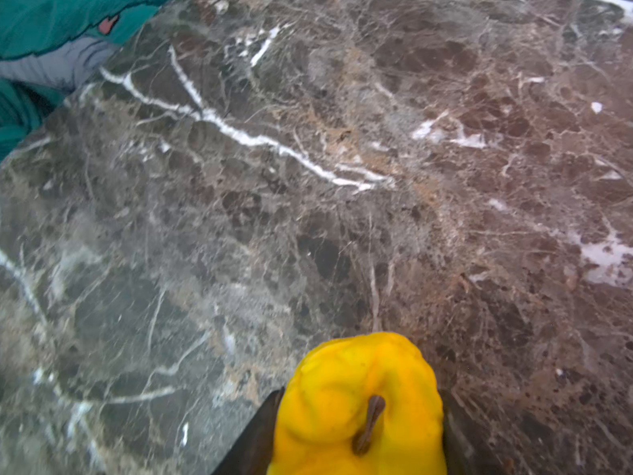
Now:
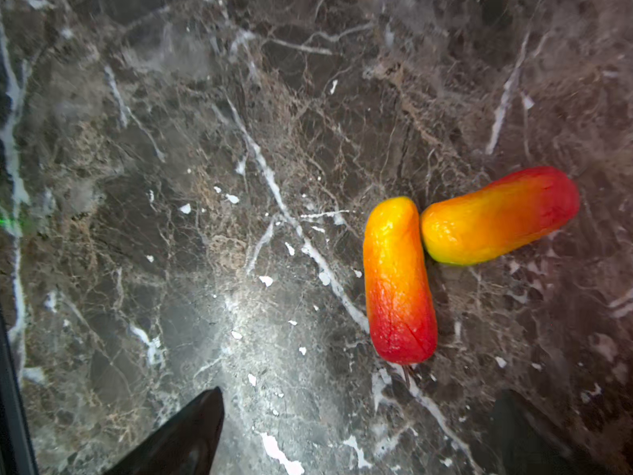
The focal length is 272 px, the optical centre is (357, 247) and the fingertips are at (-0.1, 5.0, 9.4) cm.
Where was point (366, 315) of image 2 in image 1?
out of view
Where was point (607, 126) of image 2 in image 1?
[506, 346]
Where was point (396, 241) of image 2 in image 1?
out of view
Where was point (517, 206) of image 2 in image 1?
out of view
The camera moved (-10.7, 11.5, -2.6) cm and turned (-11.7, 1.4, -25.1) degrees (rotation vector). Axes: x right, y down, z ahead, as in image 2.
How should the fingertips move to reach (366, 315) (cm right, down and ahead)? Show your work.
In image 1: out of view, so can't triangulate
Depth ≈ 16.3 cm
Right of the camera ≈ 0.6 cm
Down from the camera ≈ 3.8 cm
From the fingertips = (right, down, depth) - fingertips = (0.6, 3.8, 16.3) - (-0.1, 5.0, 9.4) = (0.7, -1.2, 6.9) cm
Between the fingers? no
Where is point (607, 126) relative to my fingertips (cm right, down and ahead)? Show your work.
In image 1: (506, 346)
Lens distortion: small
Without the rotation = (506, 346) rotated by (11.7, -1.4, 25.1) degrees = (448, 335)
Disparity in y = 335 - 126 = 209 px
Pixels from centre = 335 - 247 = 88 px
Depth = (focal length · move down - pixels from centre · move ahead) / disparity = (272 · 11.5 - 88 · (-2.6)) / 209 = (3128 - (-228.8)) / 209 = 3356.8 / 209 = 16.1 cm
Right of the camera ≈ 14.9 cm
Down from the camera ≈ -6.7 cm
From the fingertips = (right, down, depth) - fingertips = (14.9, -6.7, 16.1) - (-0.1, 5.0, 9.4) = (15.0, -11.7, 6.7) cm
Between the fingers? no
